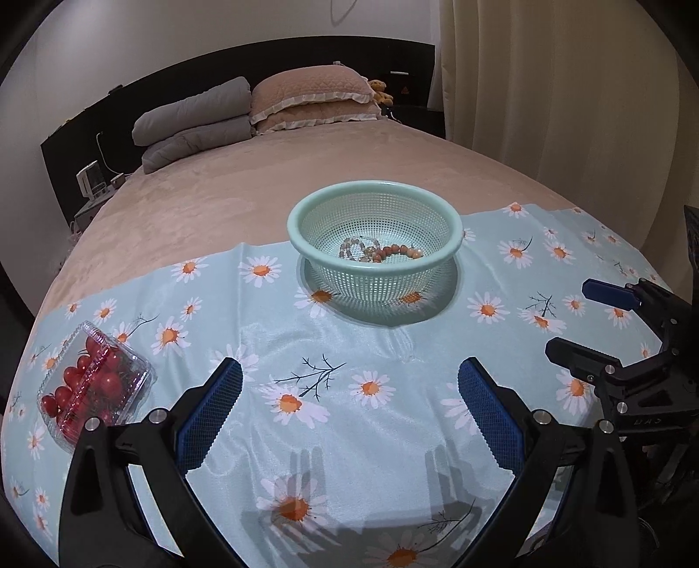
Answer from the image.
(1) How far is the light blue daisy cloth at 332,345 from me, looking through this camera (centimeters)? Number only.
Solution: 26.9
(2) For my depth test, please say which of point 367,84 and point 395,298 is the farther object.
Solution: point 367,84
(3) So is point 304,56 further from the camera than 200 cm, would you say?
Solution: No
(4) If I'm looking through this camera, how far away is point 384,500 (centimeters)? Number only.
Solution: 15.7
